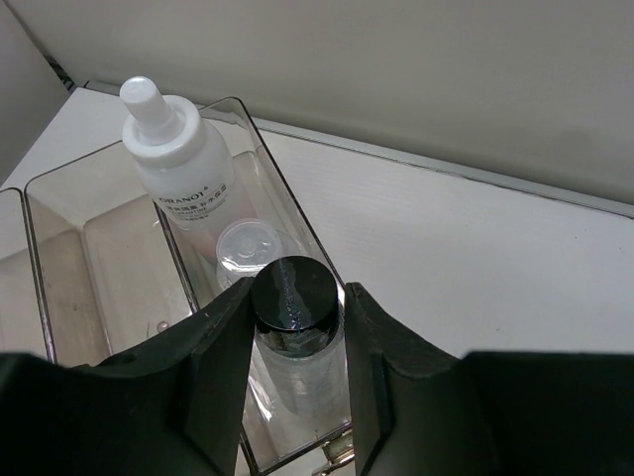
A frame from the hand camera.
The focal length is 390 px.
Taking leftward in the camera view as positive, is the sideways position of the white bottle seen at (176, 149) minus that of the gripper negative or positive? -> Positive.
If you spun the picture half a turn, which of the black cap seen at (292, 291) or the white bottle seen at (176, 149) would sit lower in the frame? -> The white bottle.
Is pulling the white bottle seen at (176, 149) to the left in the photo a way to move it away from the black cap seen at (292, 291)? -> Yes.
